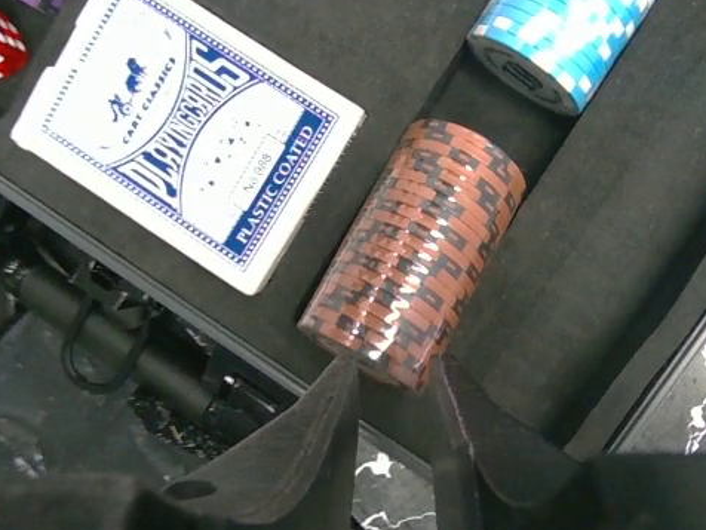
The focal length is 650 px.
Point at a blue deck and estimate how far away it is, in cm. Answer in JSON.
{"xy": [187, 122], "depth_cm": 19.2}
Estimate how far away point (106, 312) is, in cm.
23.7
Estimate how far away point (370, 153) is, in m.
0.192
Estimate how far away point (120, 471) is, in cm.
27.1
